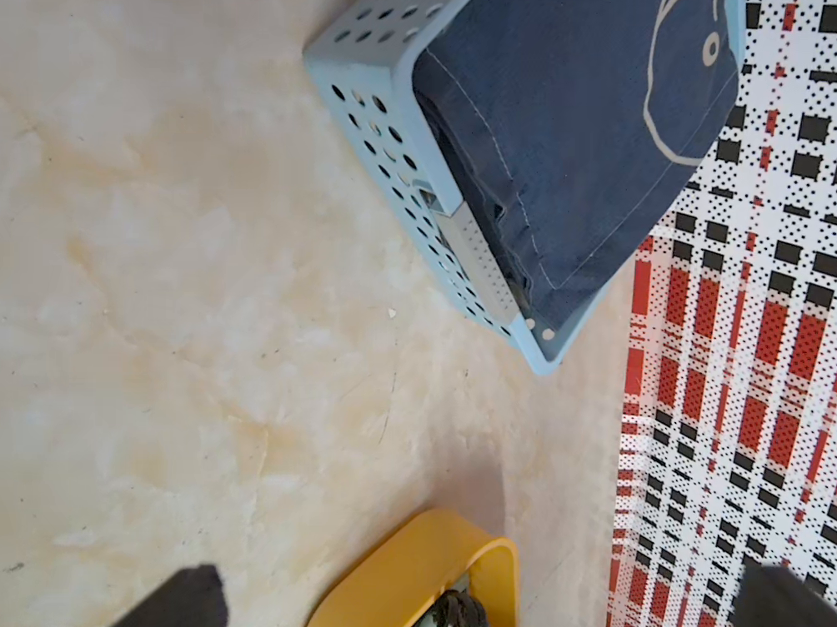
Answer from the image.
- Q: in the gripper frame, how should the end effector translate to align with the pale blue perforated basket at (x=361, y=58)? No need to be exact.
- To point right at the pale blue perforated basket at (x=361, y=58), I need to shift 5 centimetres left and 6 centimetres up.
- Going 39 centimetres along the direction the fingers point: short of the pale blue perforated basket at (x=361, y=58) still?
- No
